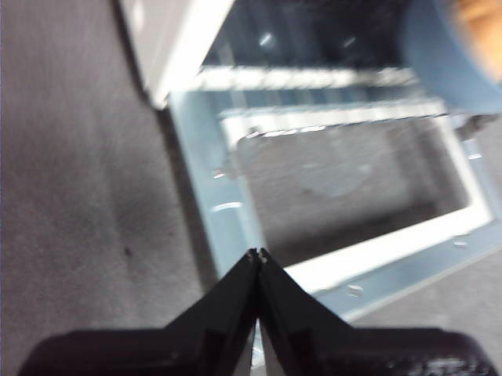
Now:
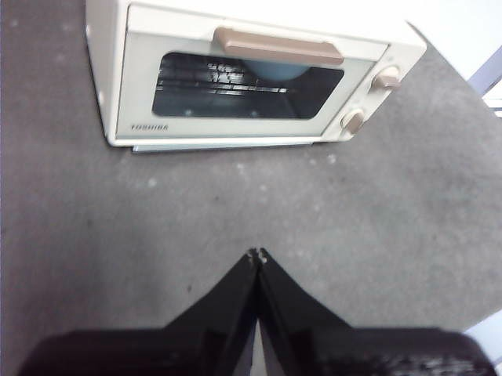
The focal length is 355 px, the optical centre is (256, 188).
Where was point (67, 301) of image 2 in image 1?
out of view
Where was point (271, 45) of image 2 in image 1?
out of view
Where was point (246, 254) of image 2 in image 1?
on the gripper
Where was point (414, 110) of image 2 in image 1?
out of view
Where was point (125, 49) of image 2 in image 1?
out of view
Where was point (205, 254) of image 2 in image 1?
hidden
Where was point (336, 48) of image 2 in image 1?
out of view
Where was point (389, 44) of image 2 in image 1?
out of view
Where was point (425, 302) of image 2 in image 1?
out of view
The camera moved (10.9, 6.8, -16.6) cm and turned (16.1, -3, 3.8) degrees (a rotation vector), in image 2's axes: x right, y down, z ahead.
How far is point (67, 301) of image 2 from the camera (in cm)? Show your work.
In image 1: out of view, so can't triangulate
Depth by eye: about 32.0 cm
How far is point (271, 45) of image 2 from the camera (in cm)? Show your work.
In image 1: out of view, so can't triangulate
Depth by eye: about 33.4 cm
